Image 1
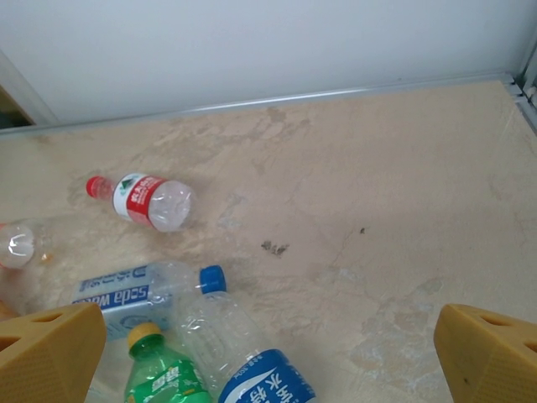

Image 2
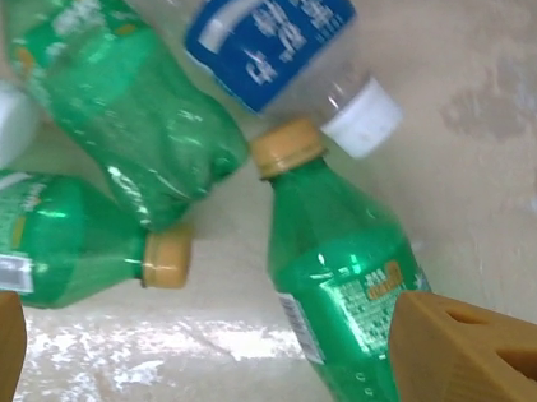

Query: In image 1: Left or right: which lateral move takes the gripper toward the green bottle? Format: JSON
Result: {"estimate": "left"}
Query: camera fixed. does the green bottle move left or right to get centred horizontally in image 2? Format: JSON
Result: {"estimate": "right"}
